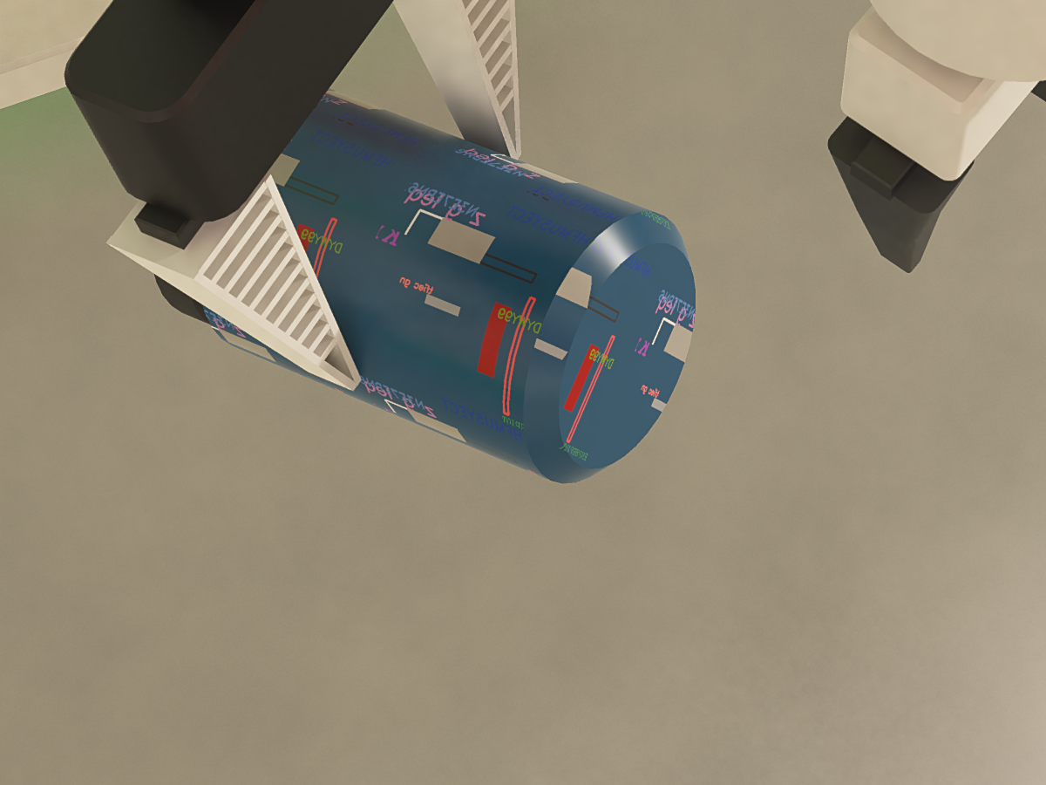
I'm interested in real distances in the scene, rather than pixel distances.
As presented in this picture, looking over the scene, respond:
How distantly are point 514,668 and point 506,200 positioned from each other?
91.1 centimetres

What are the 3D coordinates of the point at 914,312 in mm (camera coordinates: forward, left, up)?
(1977, -180, 37)

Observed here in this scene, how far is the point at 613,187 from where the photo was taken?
1.993m

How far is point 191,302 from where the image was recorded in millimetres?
1082

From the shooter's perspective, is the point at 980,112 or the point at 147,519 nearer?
the point at 980,112

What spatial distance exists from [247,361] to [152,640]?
0.448 ft

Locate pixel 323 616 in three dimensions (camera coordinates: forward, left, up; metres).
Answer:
(1.933, 0.089, -0.100)

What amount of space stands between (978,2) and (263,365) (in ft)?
3.772

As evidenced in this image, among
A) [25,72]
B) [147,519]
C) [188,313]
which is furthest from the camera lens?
[147,519]

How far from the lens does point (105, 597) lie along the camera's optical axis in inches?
76.16

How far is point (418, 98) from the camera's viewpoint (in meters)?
2.004

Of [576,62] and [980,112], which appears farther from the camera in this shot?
[576,62]

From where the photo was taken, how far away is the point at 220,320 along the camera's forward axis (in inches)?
42.23

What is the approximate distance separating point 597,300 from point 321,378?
0.281ft

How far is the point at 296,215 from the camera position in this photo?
104.8 cm

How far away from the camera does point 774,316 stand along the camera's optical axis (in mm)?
1976

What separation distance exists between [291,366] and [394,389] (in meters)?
0.038

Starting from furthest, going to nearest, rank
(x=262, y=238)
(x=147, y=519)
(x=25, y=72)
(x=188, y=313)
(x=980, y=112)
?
(x=147, y=519) > (x=25, y=72) > (x=188, y=313) > (x=262, y=238) > (x=980, y=112)

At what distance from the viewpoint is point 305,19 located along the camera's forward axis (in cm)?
95.9

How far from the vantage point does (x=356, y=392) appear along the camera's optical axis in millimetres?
1060

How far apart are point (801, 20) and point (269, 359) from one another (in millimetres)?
973

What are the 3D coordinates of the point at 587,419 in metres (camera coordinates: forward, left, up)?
(1.033, -0.016, -0.006)
